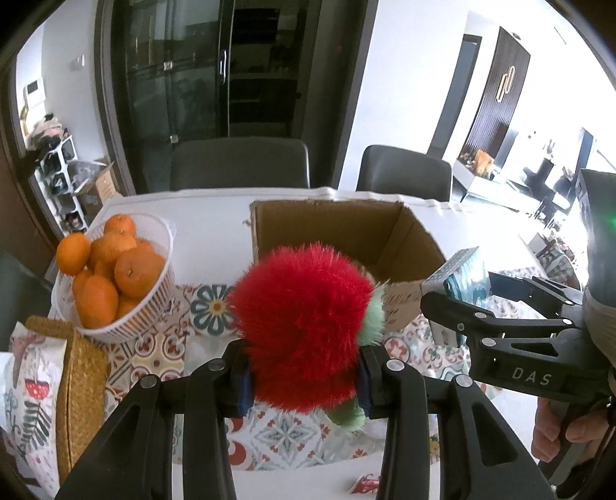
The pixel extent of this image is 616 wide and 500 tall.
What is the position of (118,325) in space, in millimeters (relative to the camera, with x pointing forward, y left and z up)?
(237, 251, -86)

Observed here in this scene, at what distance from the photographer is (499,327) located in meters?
0.085

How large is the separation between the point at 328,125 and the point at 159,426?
171.5 centimetres

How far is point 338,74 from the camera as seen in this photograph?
3.745 feet

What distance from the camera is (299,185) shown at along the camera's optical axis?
60.9 centimetres

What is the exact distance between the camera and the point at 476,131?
1.924m

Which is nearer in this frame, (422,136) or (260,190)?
(260,190)

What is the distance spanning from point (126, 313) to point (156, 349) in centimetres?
7.9

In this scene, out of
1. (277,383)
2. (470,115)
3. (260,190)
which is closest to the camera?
(277,383)

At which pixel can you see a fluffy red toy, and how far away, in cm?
(303, 323), 8.2 cm

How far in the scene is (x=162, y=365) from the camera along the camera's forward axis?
0.922ft

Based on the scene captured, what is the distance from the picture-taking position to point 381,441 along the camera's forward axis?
249 millimetres

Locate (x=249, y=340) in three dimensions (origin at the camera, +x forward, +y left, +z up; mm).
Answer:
(85, 21, -30)

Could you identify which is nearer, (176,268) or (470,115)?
(176,268)

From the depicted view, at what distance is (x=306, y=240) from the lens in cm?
36.3

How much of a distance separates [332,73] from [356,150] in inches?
21.85

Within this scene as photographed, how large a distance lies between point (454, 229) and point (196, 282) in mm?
678

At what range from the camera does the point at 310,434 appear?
0.253m
